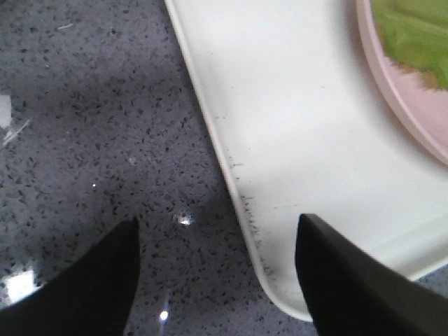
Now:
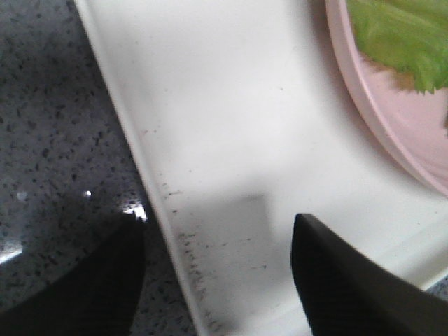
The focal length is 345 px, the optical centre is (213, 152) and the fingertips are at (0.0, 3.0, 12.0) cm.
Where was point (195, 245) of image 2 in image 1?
[253, 205]
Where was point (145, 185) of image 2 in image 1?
[219, 158]
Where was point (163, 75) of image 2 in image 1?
[230, 76]
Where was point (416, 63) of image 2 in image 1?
[440, 65]
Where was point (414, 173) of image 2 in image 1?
[443, 160]
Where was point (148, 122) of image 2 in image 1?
[219, 111]
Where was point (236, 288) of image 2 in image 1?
[284, 243]
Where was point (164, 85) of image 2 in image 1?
[231, 84]
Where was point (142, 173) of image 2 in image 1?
[216, 149]
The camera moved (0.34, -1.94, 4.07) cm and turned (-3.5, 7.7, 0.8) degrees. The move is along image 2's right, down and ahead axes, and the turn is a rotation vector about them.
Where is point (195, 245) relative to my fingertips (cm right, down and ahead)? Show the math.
In image 1: (253, 205)
Lens distortion: small
Corrected for the turn = (253, 205) rotated by (3.5, -7.7, -0.8) degrees = (207, 183)
Parallax in y = 183 - 245 = -62 px
Pixels from centre = 183 - 152 = 31 px
Depth = (focal length * move down - pixels from centre * move ahead) / parallax = (345 * (-1.94) - 31 * 4.07) / (-62) = (-669.3 - 126.17) / (-62) = -795.47 / (-62) = 12.8 cm
Right of the camera = (x - centre x) * depth / focal length = (195 - 213) * 12.8 / 345 = -0.7 cm
Down from the camera = (y - centre y) * depth / focal length = (245 - 152) * 12.8 / 345 = 3.5 cm
Offset = (right, down, depth) - fingertips = (-0.7, 3.5, 12.8) - (0.0, 3.0, 12.0) = (-0.7, 0.5, 0.8) cm
Between the fingers? maybe
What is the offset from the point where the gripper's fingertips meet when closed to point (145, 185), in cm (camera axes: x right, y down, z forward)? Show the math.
In image 1: (219, 158)
Lens distortion: small
Corrected for the turn = (219, 158) rotated by (3.5, -7.7, -0.8) degrees = (172, 137)
Parallax in y = 137 - 185 = -48 px
Pixels from centre = 137 - 152 = -15 px
Depth = (focal length * move down - pixels from centre * move ahead) / parallax = (345 * (-1.94) - (-15) * 4.07) / (-48) = (-669.3 - (-61.05)) / (-48) = -608.25 / (-48) = 12.7 cm
Right of the camera = (x - centre x) * depth / focal length = (145 - 213) * 12.7 / 345 = -2.5 cm
Down from the camera = (y - centre y) * depth / focal length = (185 - 152) * 12.7 / 345 = 1.2 cm
Offset = (right, down, depth) - fingertips = (-2.5, 1.2, 12.7) - (0.0, 3.0, 12.0) = (-2.5, -1.8, 0.7) cm
Between the fingers? maybe
